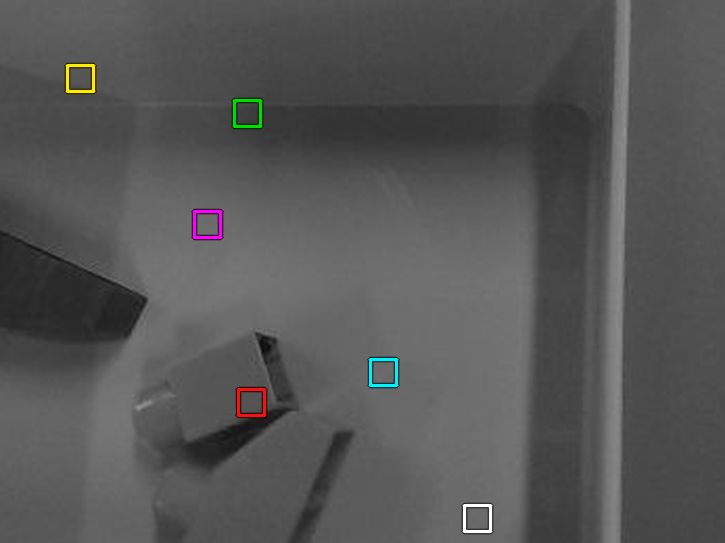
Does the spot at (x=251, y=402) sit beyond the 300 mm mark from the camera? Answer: yes
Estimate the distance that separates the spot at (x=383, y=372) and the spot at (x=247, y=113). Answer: about 131 mm
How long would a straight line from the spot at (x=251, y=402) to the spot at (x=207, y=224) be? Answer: about 91 mm
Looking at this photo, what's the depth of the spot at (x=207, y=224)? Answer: about 424 mm
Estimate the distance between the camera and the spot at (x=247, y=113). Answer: about 431 mm
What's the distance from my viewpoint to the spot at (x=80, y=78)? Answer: about 421 mm
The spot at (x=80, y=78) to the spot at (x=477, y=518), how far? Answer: about 247 mm
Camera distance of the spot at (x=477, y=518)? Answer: about 375 mm
